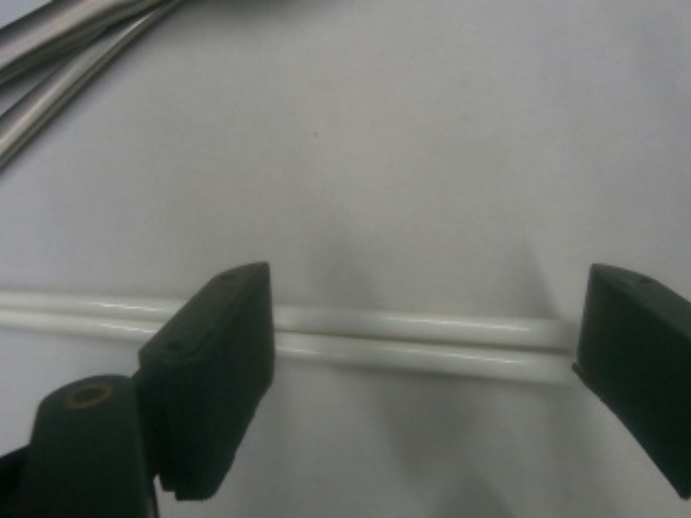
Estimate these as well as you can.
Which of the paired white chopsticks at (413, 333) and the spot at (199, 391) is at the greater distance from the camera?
The paired white chopsticks at (413, 333) is farther.
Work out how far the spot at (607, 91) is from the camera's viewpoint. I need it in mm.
120mm.
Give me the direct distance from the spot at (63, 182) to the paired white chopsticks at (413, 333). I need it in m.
roughly 0.11m
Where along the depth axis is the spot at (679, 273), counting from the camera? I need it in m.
The spot at (679, 273) sits about 0.11m away.
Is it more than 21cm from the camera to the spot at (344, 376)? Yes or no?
No
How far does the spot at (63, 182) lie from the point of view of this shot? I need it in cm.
That's 14cm.
